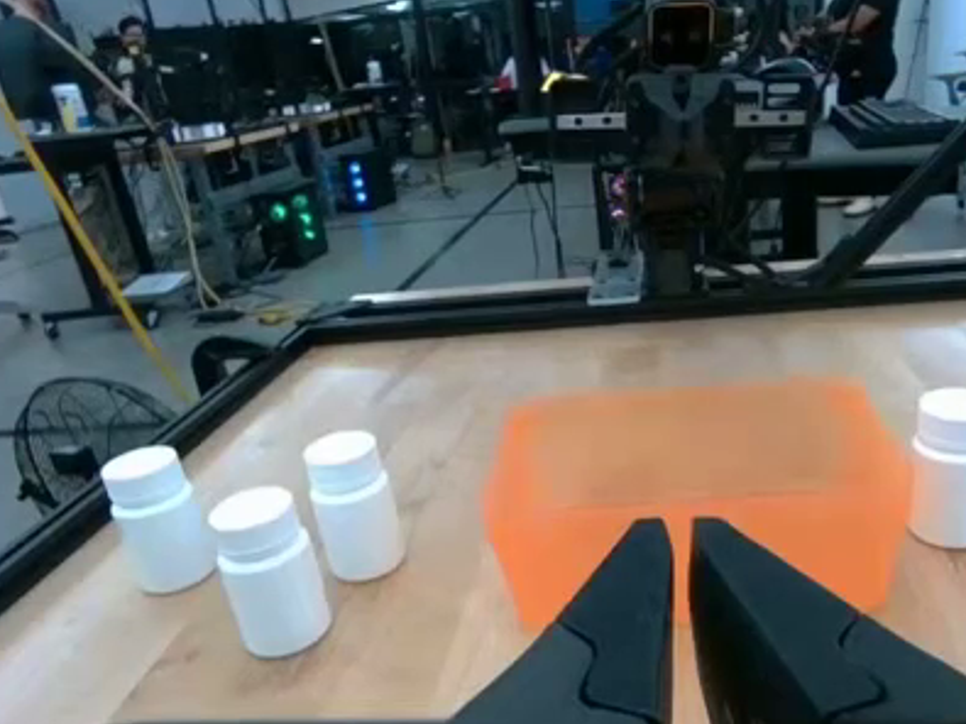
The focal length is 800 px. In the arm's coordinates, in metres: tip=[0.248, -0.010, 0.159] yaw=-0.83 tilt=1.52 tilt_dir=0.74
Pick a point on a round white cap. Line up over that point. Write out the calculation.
Round white cap: pixel (959, 412)
Where the gripper would land: below the picture
Error right in the picture ~ 0.150 m
Error up in the picture ~ 0.245 m
Picture right, in the arm's axes = (cos(yaw), sin(yaw)) = (cos(-0.83), sin(-0.83)) = (0.675, -0.738)
Picture up, in the arm's axes = (-sin(yaw), cos(yaw)) = (0.738, 0.675)
Move = error right * picture right + error up * picture up = 0.150 * (0.675, -0.738) + 0.245 * (0.738, 0.675) = (0.282, 0.055) m
Goal = tip + move = (0.248, -0.010) + (0.282, 0.055) = (0.530, 0.045) m
Length of the move = sqrt(0.282**2 + 0.055**2) = 0.287 m
Lined up before the move (within 0.02 m)? 0.287 >= 0.02, so no
